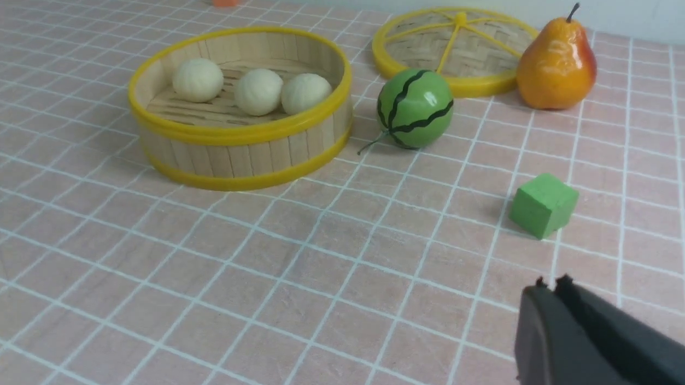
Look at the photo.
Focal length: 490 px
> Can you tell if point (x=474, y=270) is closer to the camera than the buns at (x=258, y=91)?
yes
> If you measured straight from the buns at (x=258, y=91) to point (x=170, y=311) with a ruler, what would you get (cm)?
My estimate is 22.9 centimetres.
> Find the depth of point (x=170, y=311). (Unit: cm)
The camera is 37.4 centimetres from point (x=170, y=311).
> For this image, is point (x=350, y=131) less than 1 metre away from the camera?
yes
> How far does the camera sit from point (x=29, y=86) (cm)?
That's 65.5 centimetres.
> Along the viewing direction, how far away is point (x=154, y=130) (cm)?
Looks like 45.1 centimetres.
